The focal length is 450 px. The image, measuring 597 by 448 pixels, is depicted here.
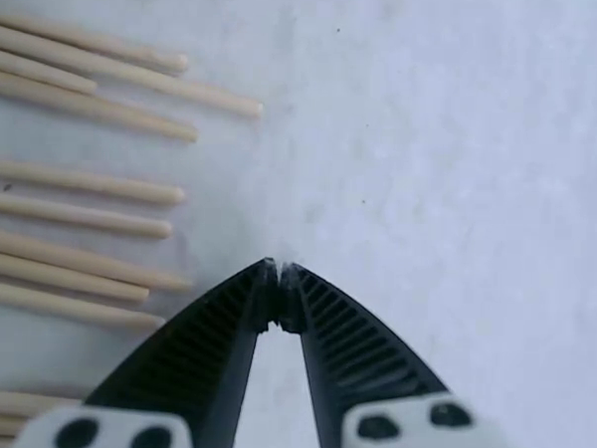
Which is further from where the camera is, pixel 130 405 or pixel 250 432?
pixel 250 432

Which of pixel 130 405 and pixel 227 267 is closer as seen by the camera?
pixel 130 405

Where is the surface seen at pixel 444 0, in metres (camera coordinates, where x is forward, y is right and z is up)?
(0.162, 0.052, 0.080)

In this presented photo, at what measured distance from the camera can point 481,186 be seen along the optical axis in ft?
0.527

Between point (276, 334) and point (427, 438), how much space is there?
0.071 meters

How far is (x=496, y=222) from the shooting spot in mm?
161

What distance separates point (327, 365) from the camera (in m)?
0.092

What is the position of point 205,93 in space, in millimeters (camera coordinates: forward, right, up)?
(138, -29, 40)

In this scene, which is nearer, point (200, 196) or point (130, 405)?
point (130, 405)

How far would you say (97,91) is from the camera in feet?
0.428

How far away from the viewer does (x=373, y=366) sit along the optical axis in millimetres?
91

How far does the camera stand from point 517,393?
16.0 cm

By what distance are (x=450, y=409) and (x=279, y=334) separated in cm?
6.8

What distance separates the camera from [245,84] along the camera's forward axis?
0.142m

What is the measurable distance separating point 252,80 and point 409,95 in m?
0.055

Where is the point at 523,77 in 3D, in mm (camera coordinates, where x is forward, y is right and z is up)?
(168, 83, 54)

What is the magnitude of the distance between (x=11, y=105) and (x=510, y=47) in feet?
0.547

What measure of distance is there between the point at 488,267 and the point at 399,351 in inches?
3.13

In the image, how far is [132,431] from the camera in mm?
73

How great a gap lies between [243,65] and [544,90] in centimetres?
11.3

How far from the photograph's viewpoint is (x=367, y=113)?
0.498 ft
